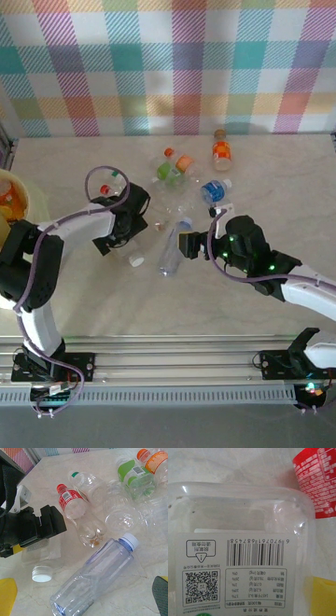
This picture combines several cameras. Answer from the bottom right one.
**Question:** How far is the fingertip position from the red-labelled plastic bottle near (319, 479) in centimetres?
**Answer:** 8.5 cm, roughly.

